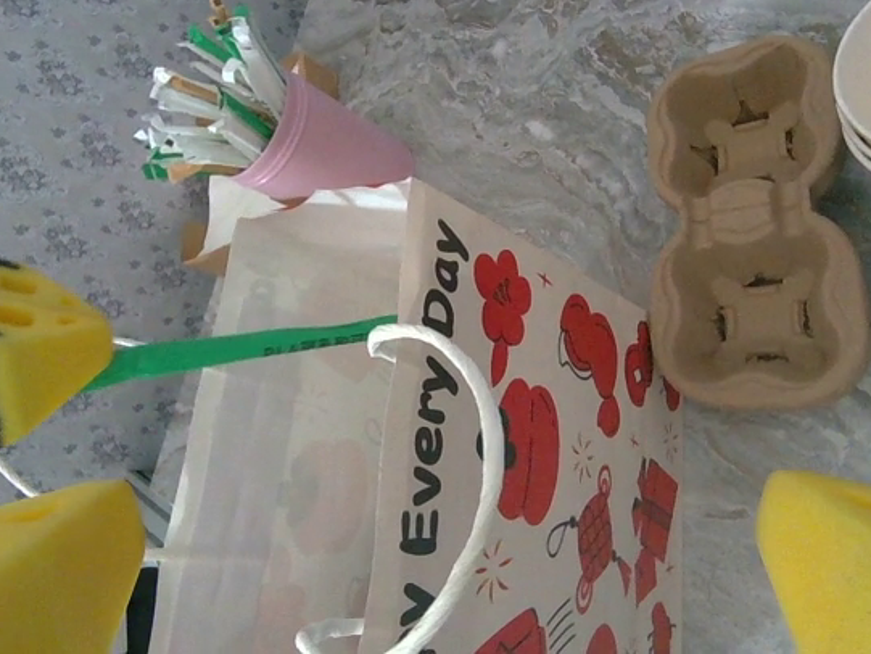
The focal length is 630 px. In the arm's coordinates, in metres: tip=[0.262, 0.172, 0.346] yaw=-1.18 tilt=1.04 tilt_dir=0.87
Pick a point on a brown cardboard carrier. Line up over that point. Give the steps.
Brown cardboard carrier: pixel (760, 311)
Going straight down, the gripper lands at: (836, 534)
Offset right in the picture ≈ -0.007 m
Offset up in the picture ≈ 0.120 m
Picture right, in the arm's axes = (cos(yaw), sin(yaw)) = (cos(-1.18), sin(-1.18)) = (0.381, -0.925)
Picture up, in the arm's axes = (-sin(yaw), cos(yaw)) = (0.925, 0.381)
Move = offset right × picture right + offset up × picture up = -0.007 × (0.381, -0.925) + 0.120 × (0.925, 0.381) = (0.108, 0.052) m
Goal = tip + move = (0.262, 0.172) + (0.108, 0.052) = (0.370, 0.224) m
Distance to move = √(0.108² + 0.052²) = 0.120 m
Lined up before the move (within 0.02 m)? 0.120 ≥ 0.02, so no
